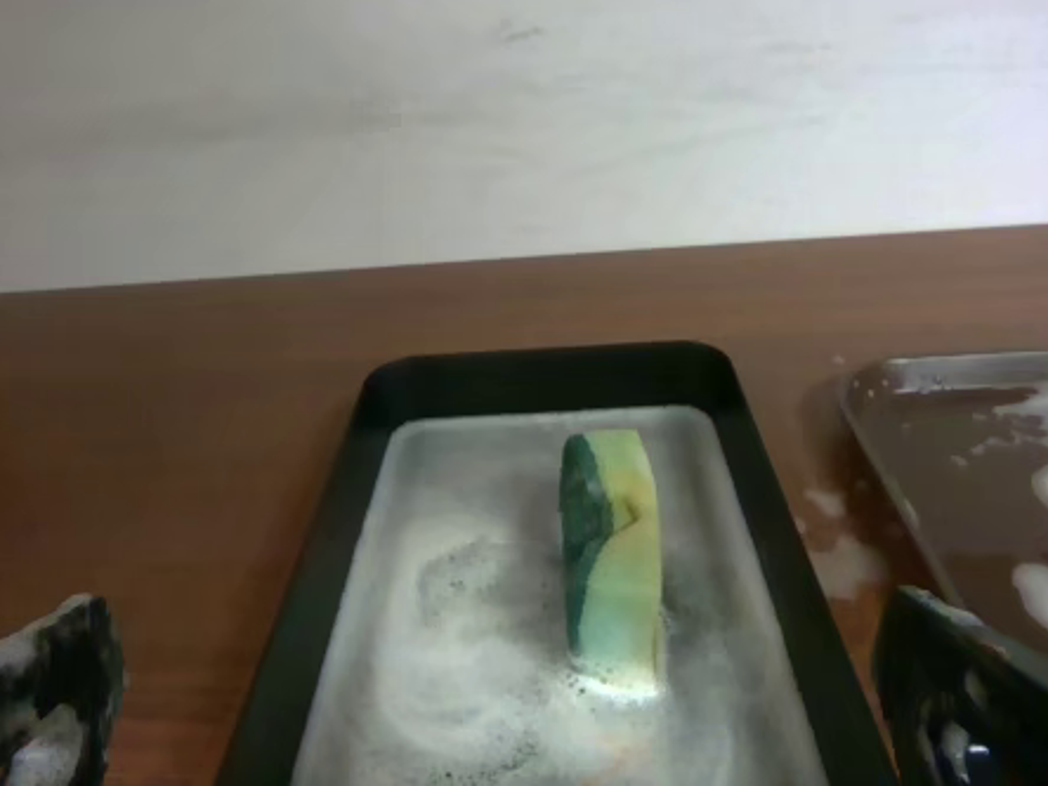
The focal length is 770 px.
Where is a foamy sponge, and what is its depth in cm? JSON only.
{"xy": [607, 492], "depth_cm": 30.0}
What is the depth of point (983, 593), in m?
0.293
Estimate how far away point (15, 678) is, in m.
0.076
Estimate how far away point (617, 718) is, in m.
0.263
